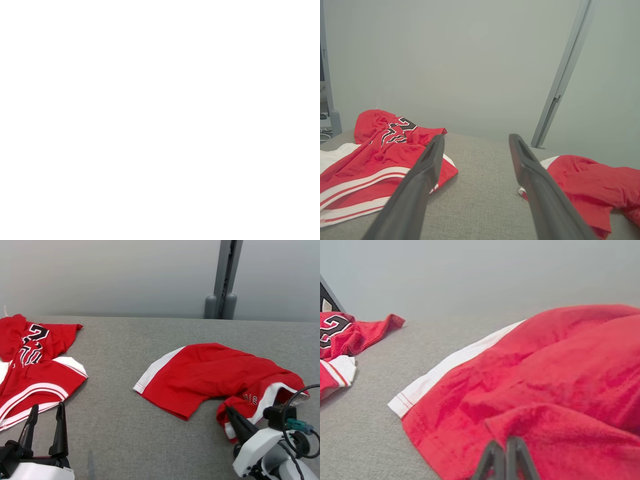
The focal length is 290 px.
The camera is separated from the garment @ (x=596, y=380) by 16.3 cm.
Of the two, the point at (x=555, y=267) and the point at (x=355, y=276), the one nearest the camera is the point at (x=555, y=267).
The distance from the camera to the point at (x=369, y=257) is 85.7 cm.
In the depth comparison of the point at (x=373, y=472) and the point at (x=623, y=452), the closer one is the point at (x=623, y=452).
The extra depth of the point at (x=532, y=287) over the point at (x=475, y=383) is 43.9 cm.
